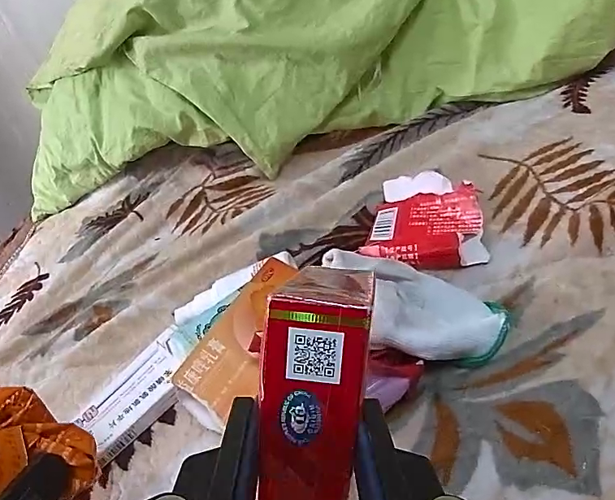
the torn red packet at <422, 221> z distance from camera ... 35.1cm.
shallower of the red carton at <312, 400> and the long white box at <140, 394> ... The red carton.
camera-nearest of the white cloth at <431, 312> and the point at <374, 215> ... The white cloth at <431, 312>.
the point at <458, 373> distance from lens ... 24.8cm.
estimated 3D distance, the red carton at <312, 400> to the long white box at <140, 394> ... 23.7cm.
